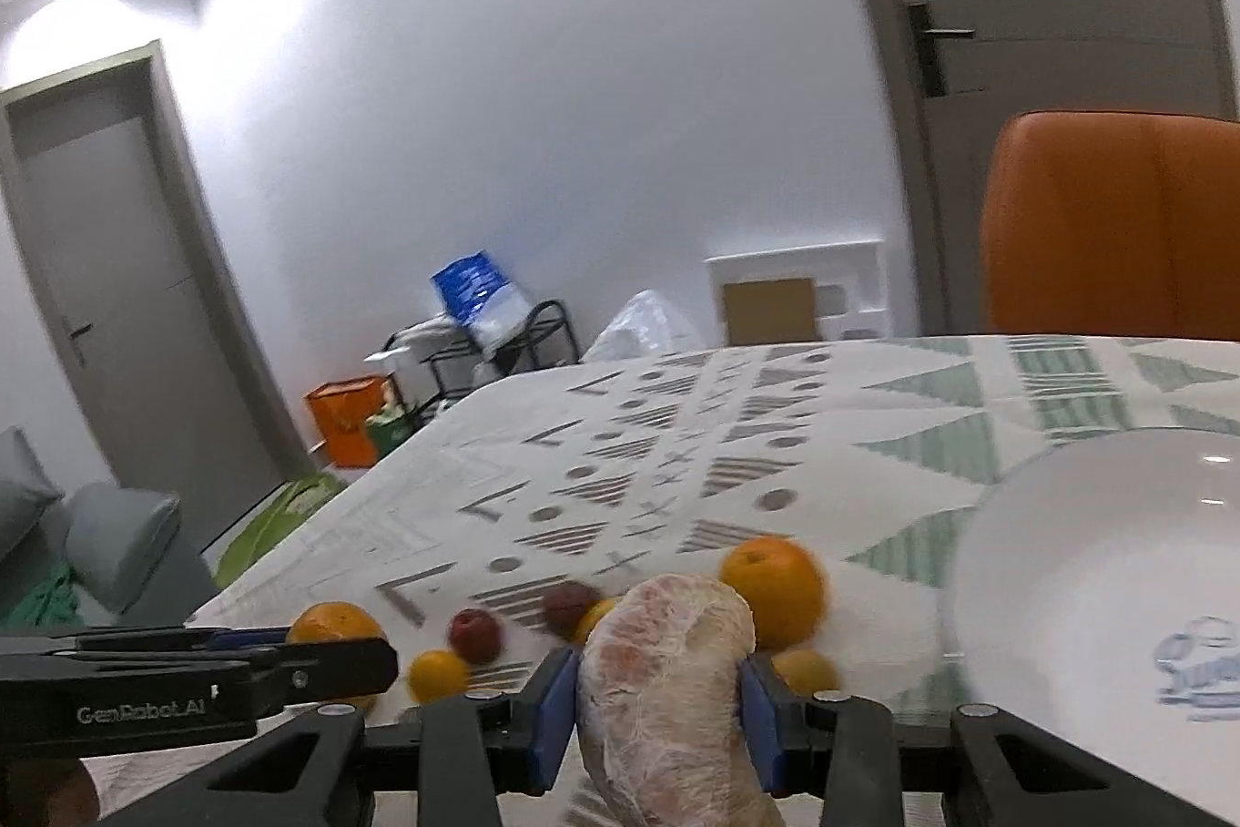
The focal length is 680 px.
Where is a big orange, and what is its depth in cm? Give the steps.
Location: (777, 576)
Edge pixels: (751, 539), (806, 638)
Apparent size = √((806 − 751)² + (638 − 539)²) = 113 px
Real size ≈ 4.2 cm
Distance = focal length × real size ÷ apparent size = 680 × 4.2 ÷ 113 = 25.3 cm
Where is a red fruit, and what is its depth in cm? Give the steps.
Location: (473, 634)
Edge pixels: (474, 608), (474, 664)
Apparent size = 664 − 608 = 56 px
Real size ≈ 2.4 cm
Distance = focal length × real size ÷ apparent size = 680 × 2.4 ÷ 56 = 29.1 cm
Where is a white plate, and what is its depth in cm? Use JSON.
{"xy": [1162, 597], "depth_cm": 20.1}
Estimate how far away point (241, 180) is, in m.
2.080
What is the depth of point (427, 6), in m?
1.494
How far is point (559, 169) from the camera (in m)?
1.698
